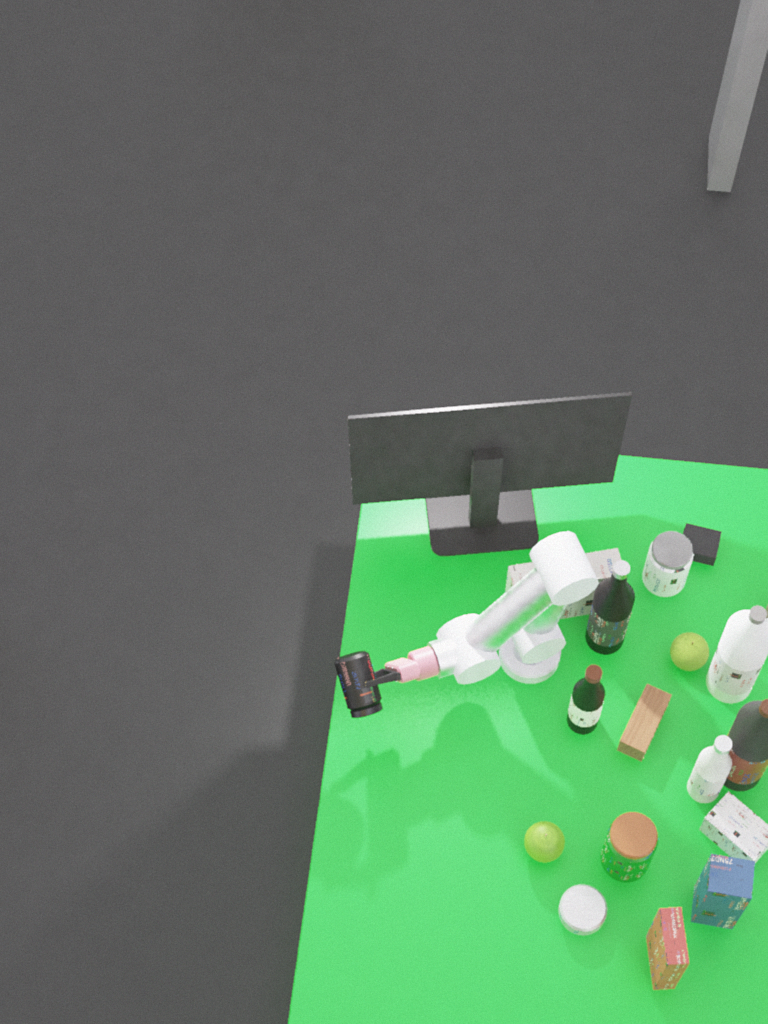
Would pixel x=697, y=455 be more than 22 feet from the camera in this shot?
nope

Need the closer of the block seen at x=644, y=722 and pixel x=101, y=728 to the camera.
block seen at x=644, y=722

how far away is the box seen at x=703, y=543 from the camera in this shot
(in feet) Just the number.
11.0

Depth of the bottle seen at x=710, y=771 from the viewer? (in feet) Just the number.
9.9

